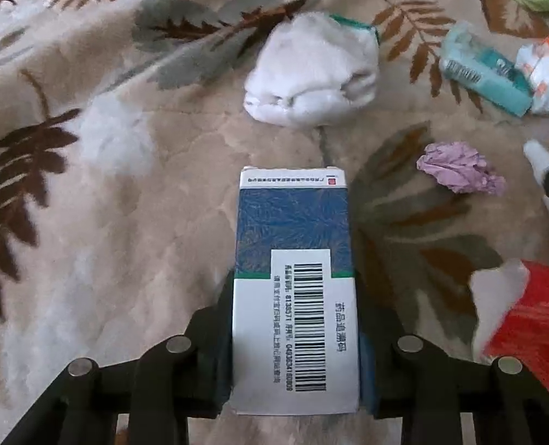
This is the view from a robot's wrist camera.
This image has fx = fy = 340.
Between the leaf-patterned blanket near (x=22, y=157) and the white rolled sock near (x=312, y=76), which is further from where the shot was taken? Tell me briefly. I think the leaf-patterned blanket.
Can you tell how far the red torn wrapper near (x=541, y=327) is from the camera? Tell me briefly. Close to 11.3 centimetres.
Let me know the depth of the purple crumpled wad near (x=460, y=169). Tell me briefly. Looks like 14.8 centimetres.
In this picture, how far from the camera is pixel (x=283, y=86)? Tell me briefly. I'd say 13.0 centimetres.
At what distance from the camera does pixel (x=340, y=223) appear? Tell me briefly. Its depth is about 9.8 centimetres.
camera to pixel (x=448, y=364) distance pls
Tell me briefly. It's roughly 6.6 centimetres from the lens.
